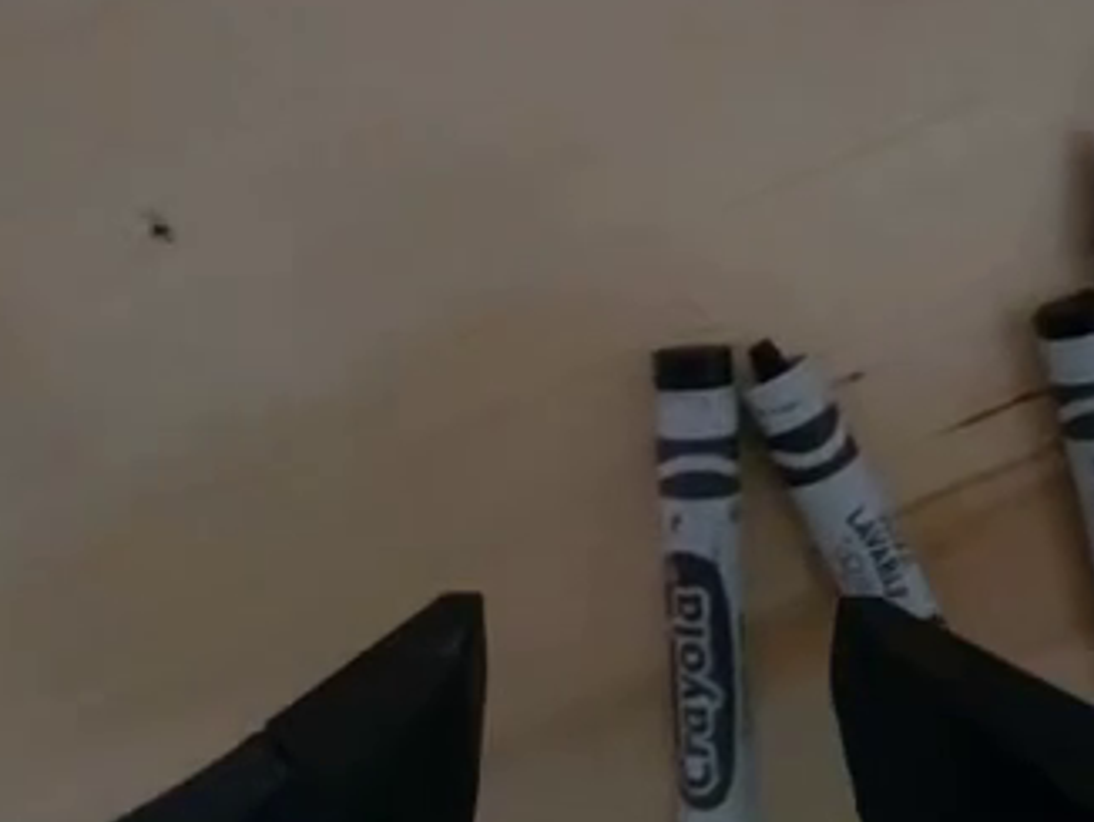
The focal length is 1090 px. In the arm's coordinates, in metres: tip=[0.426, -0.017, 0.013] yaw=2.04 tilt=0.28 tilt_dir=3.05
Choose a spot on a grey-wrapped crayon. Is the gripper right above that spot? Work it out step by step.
Grey-wrapped crayon: at (699, 682)
Spot straight below the gripper: (649, 627)
Error right in the image ~ 0.005 m
Error up in the image ~ -0.006 m
Image right, in the arm's axes = (cos(yaw), sin(yaw)) = (cos(2.04), sin(2.04)) = (-0.452, 0.892)
Image up, in the arm's axes = (-sin(yaw), cos(yaw)) = (-0.892, -0.452)
Move = error right * image right + error up * image up = 0.005 * (-0.452, 0.892) + (-0.006) * (-0.892, -0.452) = (0.003, 0.007) m
Target = tip + move = (0.426, -0.017) + (0.003, 0.007) = (0.429, -0.010) m
Distance to move = sqrt(0.003**2 + 0.007**2) = 0.008 m
Lined up (within 0.02 m)? 0.008 < 0.02, so yes
